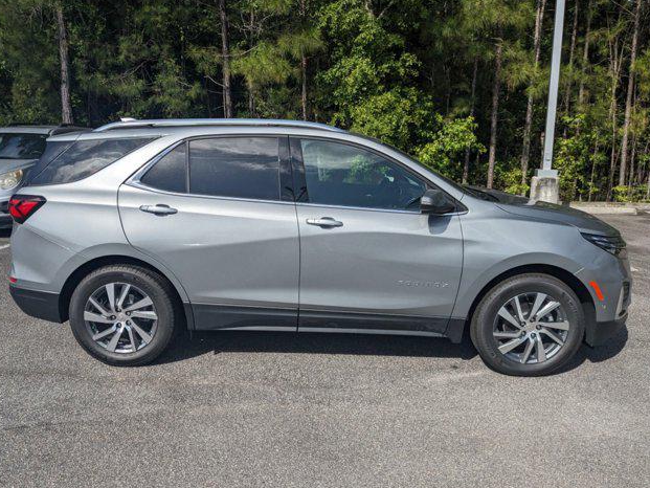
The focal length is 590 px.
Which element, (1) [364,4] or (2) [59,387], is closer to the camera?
(2) [59,387]

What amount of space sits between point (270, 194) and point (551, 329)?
7.24 ft

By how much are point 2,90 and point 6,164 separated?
46.7 ft

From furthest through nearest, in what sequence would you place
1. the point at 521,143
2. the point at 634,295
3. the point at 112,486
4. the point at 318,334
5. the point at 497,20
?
the point at 521,143 > the point at 497,20 > the point at 634,295 > the point at 318,334 > the point at 112,486

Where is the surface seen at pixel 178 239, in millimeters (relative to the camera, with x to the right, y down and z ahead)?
(-1016, -33, 4075)

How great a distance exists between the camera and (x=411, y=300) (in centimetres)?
413

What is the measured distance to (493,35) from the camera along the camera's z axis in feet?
48.2

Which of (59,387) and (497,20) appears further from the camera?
(497,20)

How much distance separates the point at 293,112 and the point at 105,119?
6998 mm

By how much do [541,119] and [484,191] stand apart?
1304cm

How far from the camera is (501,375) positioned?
14.0 ft

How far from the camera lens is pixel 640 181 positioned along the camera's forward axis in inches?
650

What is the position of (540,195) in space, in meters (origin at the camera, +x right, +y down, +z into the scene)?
(4.31, -0.97, 11.74)

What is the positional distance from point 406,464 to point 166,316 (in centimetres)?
200

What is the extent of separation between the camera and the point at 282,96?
15.3 meters

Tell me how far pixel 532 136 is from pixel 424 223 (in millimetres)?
14694

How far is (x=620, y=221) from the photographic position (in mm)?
11637

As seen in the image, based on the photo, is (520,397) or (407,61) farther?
(407,61)

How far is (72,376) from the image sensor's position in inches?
162

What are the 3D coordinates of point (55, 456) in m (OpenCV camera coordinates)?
(-1.44, 1.13, 3.14)

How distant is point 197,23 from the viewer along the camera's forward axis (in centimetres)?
1660

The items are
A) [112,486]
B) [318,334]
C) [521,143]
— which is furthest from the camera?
[521,143]

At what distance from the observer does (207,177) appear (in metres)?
4.20
